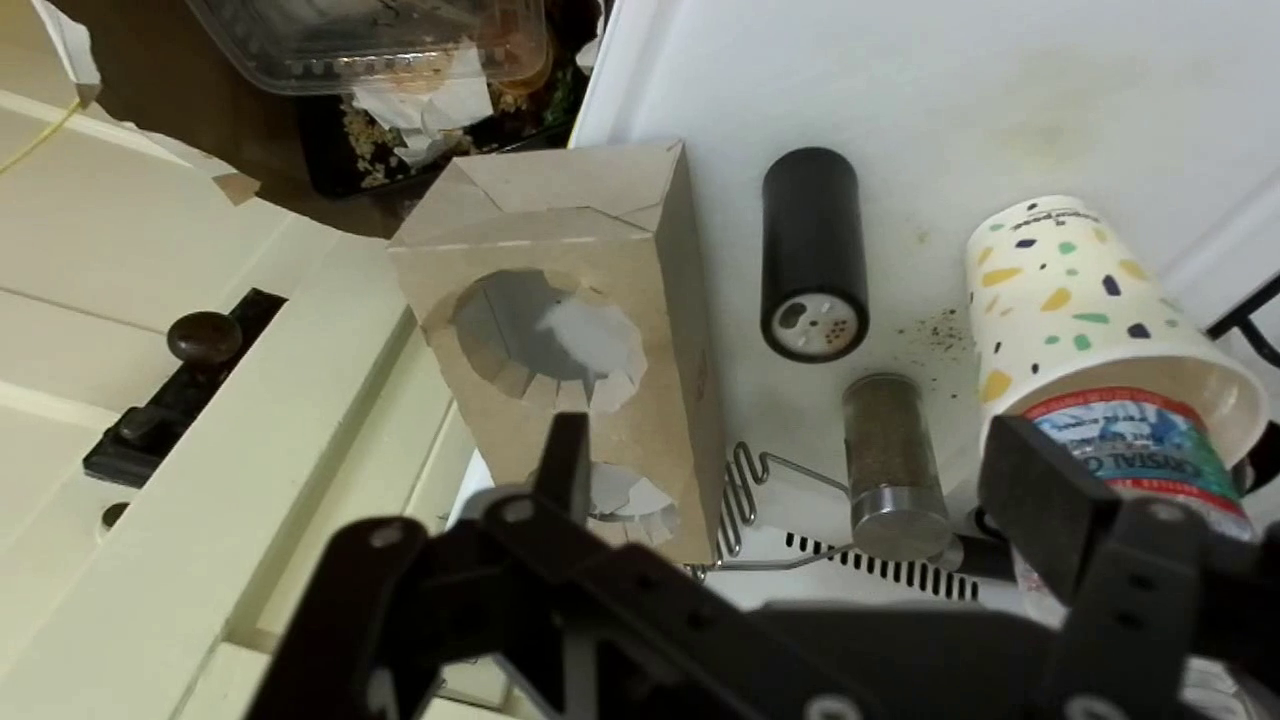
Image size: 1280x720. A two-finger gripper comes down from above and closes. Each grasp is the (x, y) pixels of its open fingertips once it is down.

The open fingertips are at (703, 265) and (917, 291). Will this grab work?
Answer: Yes

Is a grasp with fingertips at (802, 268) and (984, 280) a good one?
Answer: No

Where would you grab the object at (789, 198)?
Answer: [[732, 278], [893, 265]]

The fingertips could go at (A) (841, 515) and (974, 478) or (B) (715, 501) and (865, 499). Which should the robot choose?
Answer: A

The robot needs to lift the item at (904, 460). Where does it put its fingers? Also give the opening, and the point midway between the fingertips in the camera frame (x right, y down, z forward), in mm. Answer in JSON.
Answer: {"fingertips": [[832, 485], [955, 488]], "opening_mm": 58, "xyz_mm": [122, 61, 363]}

